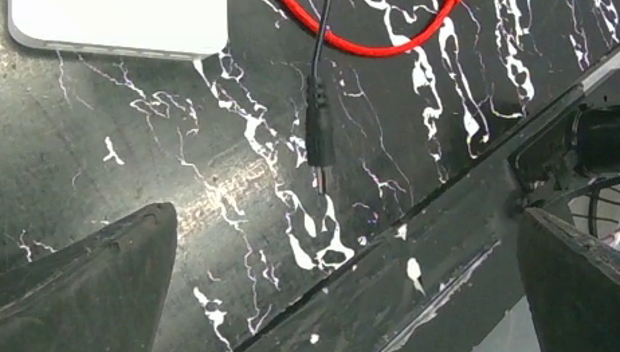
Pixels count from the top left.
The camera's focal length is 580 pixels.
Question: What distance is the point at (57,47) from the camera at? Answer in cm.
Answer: 29.1

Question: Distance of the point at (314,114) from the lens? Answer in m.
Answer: 0.372

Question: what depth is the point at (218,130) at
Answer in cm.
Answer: 33.8

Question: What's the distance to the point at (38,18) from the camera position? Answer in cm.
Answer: 27.0

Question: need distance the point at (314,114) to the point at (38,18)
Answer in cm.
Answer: 16.6

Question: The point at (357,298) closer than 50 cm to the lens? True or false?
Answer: True

